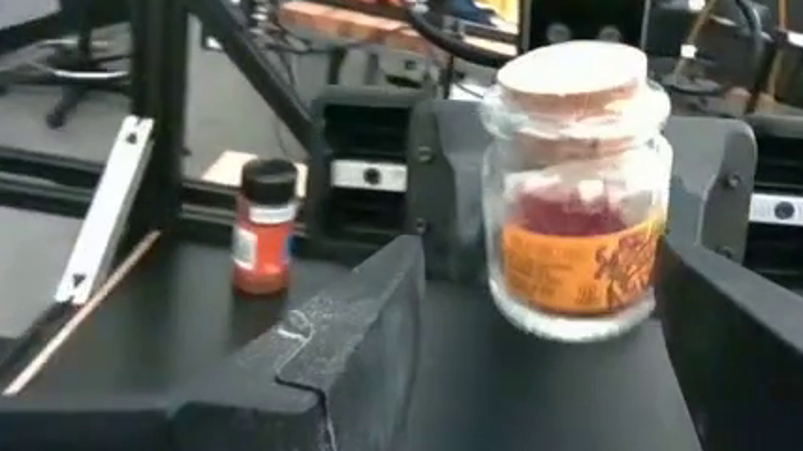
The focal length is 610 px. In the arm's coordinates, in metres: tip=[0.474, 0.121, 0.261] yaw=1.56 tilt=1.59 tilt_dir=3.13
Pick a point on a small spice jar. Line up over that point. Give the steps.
Small spice jar: pixel (266, 205)
Spot straight below the gripper: below the picture
Gap right in the picture ≈ -0.152 m
Gap up in the picture ≈ 0.330 m
Picture right, in the arm's axes = (cos(yaw), sin(yaw)) = (cos(1.56), sin(1.56)) = (0.011, 1.000)
Picture up, in the arm's axes = (-sin(yaw), cos(yaw)) = (-1.000, 0.011)
Move = gap right × picture right + gap up × picture up = -0.152 × (0.011, 1.000) + 0.330 × (-1.000, 0.011) = (-0.332, -0.148) m
Target = tip + move = (0.474, 0.121) + (-0.332, -0.148) = (0.142, -0.027) m
Length of the move = √((-0.332)² + (-0.148)²) = 0.363 m
Lined up to begin with (within 0.02 m)? 0.363 ≥ 0.02, so no
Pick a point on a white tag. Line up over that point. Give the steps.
White tag: pixel (245, 239)
Spot straight below the gripper: below the picture
Gap right in the picture ≈ -0.167 m
Gap up in the picture ≈ 0.333 m
Picture right, in the arm's axes = (cos(yaw), sin(yaw)) = (cos(1.56), sin(1.56)) = (0.011, 1.000)
Picture up, in the arm's axes = (-sin(yaw), cos(yaw)) = (-1.000, 0.011)
Move = gap right × picture right + gap up × picture up = -0.167 × (0.011, 1.000) + 0.333 × (-1.000, 0.011) = (-0.335, -0.163) m
Target = tip + move = (0.474, 0.121) + (-0.335, -0.163) = (0.139, -0.042) m
Length of the move = √((-0.335)² + (-0.163)²) = 0.373 m
Lined up to begin with (within 0.02 m)? 0.373 ≥ 0.02, so no
